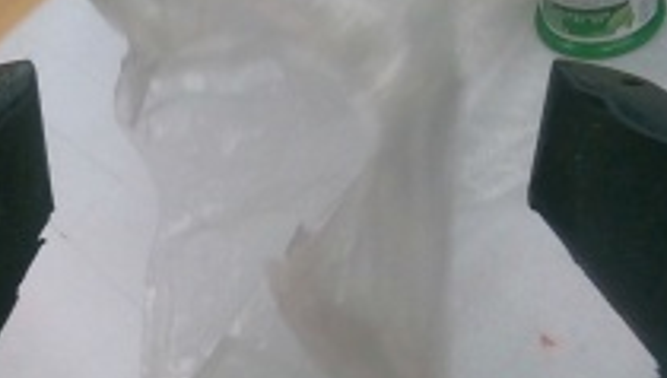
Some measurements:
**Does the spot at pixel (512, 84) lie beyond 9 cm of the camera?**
Yep

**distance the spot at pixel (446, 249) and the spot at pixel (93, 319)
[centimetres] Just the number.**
12

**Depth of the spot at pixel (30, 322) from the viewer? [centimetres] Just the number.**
24

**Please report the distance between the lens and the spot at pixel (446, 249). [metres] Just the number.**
0.20

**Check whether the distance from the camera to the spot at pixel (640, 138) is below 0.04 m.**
Nope

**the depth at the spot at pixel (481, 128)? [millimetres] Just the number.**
223

